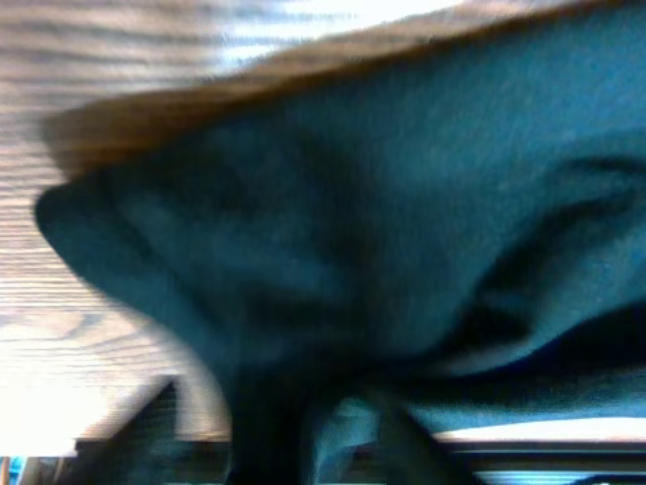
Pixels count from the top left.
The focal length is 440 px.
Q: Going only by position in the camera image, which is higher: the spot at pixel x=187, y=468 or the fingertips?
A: the fingertips
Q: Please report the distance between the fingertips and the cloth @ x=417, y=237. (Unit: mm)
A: 57
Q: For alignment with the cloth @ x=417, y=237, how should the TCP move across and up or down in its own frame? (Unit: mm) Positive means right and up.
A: [38, 21]
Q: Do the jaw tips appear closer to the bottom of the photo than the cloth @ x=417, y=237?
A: yes
